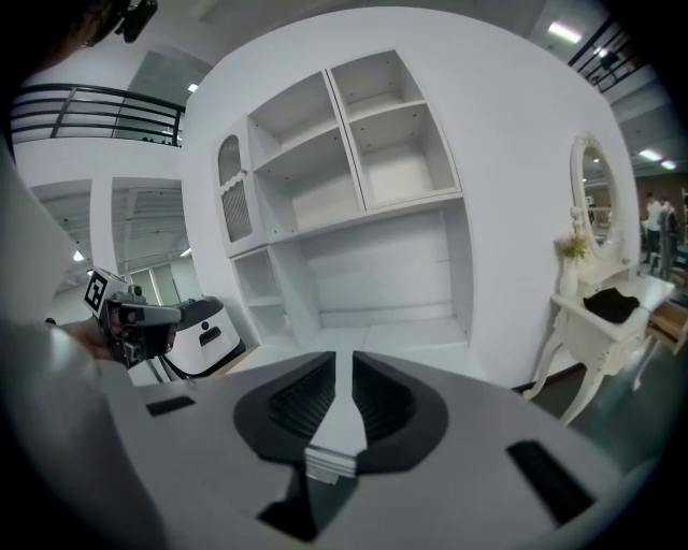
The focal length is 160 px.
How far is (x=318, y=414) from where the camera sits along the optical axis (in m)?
0.080

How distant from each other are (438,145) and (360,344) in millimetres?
793

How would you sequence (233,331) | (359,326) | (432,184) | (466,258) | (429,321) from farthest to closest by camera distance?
1. (233,331)
2. (359,326)
3. (429,321)
4. (432,184)
5. (466,258)

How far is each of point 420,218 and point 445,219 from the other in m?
0.101

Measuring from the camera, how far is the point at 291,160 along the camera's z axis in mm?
564

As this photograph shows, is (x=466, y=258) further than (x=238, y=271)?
No

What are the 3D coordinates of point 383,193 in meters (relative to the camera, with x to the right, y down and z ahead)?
(0.173, -0.344, 0.649)

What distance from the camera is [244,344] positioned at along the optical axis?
1187 millimetres

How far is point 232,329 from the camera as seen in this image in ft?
3.400

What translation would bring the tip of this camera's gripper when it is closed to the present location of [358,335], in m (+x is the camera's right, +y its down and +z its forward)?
(0.080, 0.243, 0.630)

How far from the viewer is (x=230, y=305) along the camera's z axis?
1.216m

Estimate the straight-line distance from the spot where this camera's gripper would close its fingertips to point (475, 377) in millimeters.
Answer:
521

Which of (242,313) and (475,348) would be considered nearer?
(475,348)

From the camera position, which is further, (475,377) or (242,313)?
(242,313)

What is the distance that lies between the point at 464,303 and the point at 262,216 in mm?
837

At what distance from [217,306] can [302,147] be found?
3.700 feet

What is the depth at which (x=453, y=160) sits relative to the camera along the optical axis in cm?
34.8

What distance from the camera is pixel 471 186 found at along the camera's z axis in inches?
13.95

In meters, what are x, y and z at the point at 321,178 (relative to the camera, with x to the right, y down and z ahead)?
(-0.102, -0.456, 0.713)

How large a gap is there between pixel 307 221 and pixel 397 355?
0.724 metres

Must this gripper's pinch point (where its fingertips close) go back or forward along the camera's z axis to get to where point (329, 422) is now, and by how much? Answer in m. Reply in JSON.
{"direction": "forward", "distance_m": 0.235}

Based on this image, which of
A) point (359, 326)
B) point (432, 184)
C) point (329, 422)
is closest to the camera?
point (329, 422)

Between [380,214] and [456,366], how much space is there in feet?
1.792

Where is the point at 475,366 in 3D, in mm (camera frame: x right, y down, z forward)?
(410, 290, 377)

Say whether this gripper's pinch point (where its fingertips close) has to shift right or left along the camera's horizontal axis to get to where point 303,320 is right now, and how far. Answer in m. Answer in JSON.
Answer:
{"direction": "left", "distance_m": 0.183}

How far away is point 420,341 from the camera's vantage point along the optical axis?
56.5 cm

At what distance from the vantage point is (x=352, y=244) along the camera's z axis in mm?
752
